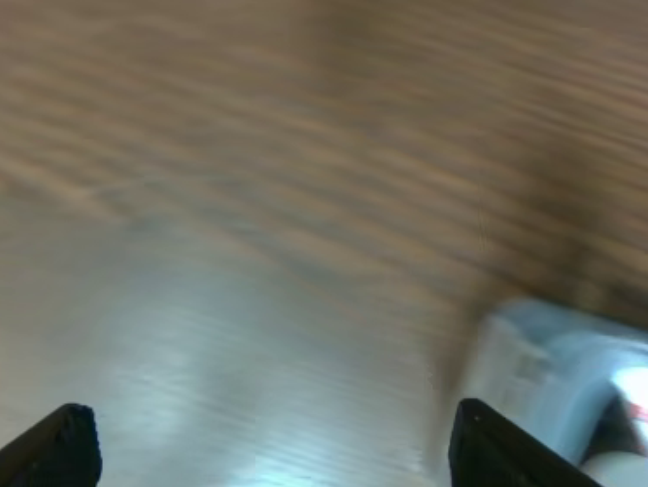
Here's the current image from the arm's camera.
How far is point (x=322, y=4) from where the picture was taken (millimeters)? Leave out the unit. 244
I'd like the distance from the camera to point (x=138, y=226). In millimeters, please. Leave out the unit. 255
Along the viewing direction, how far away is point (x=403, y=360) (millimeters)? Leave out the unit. 271
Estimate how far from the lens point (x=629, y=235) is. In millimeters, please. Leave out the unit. 267
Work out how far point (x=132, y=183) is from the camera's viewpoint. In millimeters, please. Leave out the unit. 252
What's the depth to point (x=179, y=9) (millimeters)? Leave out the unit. 241
